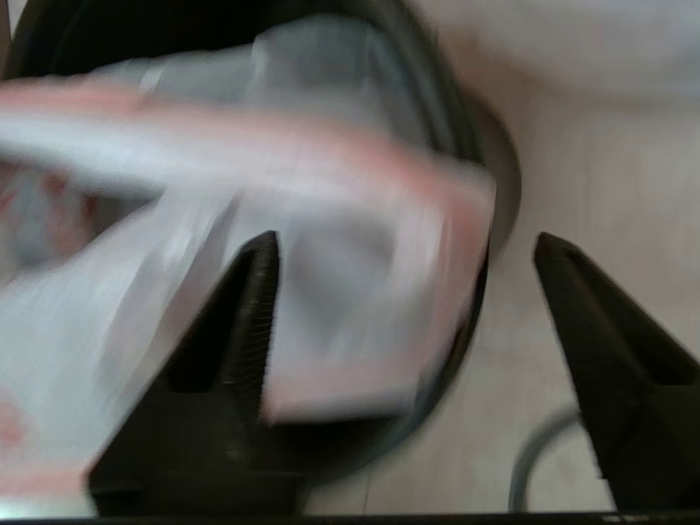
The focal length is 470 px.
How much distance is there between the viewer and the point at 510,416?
400 millimetres

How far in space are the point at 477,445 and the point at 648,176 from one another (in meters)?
0.27

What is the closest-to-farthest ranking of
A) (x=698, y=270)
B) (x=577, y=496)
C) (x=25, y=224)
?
1. (x=25, y=224)
2. (x=698, y=270)
3. (x=577, y=496)

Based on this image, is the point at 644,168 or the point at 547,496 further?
the point at 547,496

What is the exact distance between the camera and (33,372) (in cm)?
17.1

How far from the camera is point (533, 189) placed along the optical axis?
0.34 meters

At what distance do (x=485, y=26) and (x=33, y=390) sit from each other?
0.35 meters

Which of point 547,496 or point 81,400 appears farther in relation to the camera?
point 547,496

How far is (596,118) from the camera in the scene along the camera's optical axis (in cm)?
31.3

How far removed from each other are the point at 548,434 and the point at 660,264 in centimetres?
17.0

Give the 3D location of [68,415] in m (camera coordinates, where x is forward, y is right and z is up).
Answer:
(0.163, -0.097, -0.053)

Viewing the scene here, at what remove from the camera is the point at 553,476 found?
0.41 meters

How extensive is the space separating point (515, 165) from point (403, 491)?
341 millimetres

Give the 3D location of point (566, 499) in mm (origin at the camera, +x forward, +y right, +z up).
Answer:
(409, 196, -215)

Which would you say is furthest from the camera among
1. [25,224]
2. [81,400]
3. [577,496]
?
[577,496]

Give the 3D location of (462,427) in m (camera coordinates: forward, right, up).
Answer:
(0.424, 0.104, -0.152)

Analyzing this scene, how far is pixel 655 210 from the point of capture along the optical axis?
1.014 feet

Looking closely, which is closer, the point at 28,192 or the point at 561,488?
the point at 28,192

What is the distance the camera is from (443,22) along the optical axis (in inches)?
13.94

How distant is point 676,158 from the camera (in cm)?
29.6

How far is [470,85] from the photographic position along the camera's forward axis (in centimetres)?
35.3

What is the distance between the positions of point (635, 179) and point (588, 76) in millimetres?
78

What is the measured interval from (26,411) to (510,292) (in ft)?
1.05
